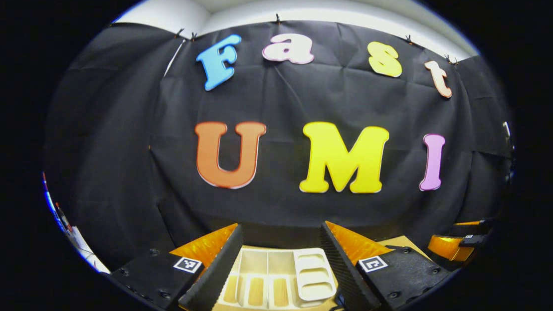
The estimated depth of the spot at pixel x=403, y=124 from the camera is 19 inches.
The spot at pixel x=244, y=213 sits 23 inches from the camera.
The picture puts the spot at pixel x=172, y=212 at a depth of 24 inches.
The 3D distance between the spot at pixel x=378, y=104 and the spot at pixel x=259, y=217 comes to 27 inches.
